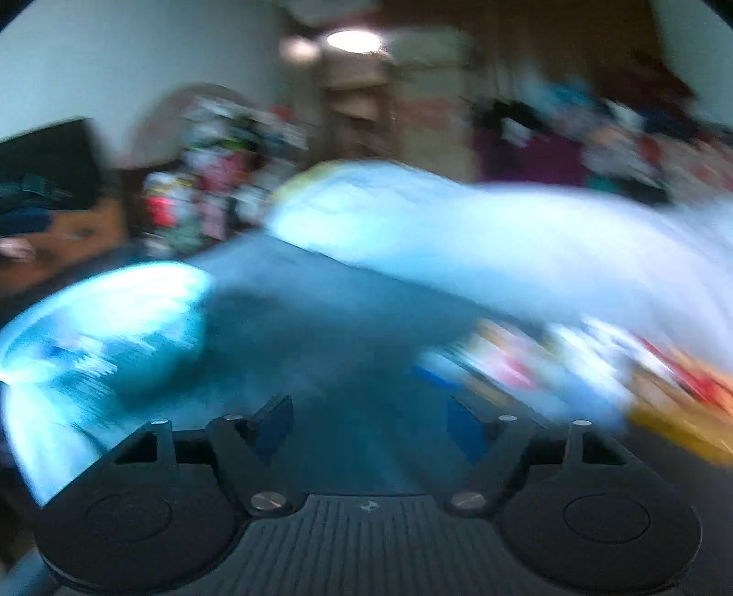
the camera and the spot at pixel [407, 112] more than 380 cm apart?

No

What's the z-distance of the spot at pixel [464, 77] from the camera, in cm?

145.2 cm

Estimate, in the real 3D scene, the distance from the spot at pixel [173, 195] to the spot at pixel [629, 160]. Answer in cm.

225.8 cm

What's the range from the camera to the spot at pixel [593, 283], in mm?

399 mm

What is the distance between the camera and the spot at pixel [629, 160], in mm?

1124 mm

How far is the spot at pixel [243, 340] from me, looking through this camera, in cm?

52.2 cm

